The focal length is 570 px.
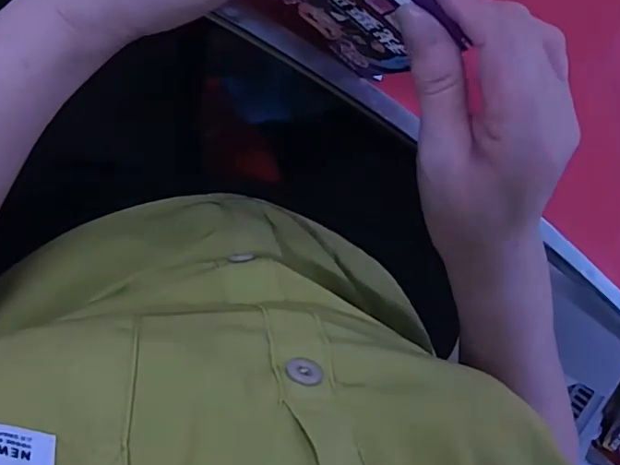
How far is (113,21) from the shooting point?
0.178 metres

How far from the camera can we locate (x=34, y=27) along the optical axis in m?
0.177

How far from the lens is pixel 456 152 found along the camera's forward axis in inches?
8.05

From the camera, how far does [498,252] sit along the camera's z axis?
0.723ft

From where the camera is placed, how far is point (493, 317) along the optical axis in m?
0.248

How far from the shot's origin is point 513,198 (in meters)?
0.198

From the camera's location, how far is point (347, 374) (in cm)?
19.3

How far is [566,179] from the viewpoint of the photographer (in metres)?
0.407
